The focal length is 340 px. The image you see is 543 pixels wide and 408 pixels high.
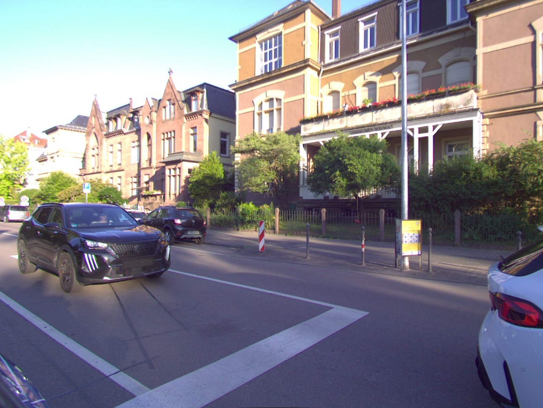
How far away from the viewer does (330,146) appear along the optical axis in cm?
1686

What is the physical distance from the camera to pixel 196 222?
14.2m

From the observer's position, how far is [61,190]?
41880 millimetres

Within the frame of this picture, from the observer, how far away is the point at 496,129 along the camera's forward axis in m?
15.3

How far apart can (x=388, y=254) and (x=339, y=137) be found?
25.1 feet

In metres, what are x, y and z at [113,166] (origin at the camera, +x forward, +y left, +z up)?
(43.57, 20.09, 4.62)

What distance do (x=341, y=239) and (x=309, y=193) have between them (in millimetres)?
6585

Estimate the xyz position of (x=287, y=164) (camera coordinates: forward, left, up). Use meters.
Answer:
(20.26, -1.01, 2.33)

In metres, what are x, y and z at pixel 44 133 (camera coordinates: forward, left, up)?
(57.99, 38.24, 11.63)

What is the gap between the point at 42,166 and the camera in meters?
62.4

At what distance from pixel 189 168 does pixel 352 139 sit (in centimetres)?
1799

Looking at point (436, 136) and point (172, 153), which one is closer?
point (436, 136)

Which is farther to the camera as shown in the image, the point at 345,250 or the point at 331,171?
the point at 331,171

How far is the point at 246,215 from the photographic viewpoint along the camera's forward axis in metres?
19.3

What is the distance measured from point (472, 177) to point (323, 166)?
20.8ft

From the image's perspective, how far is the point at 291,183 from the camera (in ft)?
73.3

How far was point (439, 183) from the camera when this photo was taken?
13536 mm

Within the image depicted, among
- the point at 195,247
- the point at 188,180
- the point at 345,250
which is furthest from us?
the point at 188,180

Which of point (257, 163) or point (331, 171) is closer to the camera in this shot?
point (331, 171)

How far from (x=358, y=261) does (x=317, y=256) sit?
135cm

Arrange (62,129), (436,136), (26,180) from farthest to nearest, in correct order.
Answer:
(26,180) → (62,129) → (436,136)

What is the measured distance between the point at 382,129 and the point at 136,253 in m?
15.4

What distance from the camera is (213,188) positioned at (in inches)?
1109
